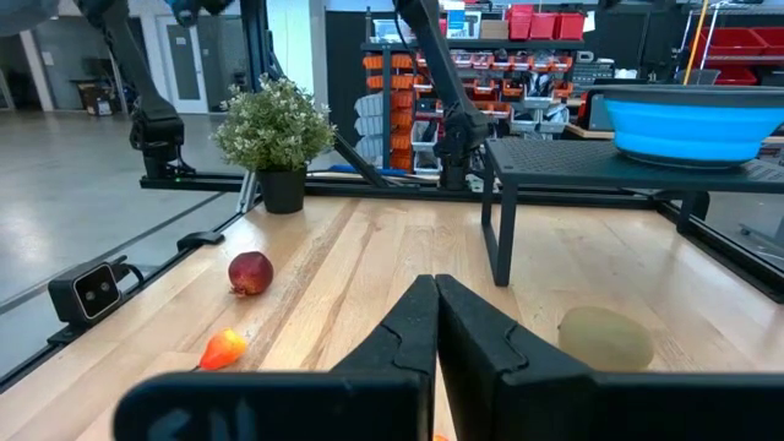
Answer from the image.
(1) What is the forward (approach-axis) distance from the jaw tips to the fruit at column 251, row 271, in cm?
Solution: 28.3
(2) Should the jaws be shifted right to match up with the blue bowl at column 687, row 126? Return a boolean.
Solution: true
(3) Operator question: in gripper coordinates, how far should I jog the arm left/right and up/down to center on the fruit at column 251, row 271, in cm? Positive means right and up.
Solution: (-16.4, -14.3)
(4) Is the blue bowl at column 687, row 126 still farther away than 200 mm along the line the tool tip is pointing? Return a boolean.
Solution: true
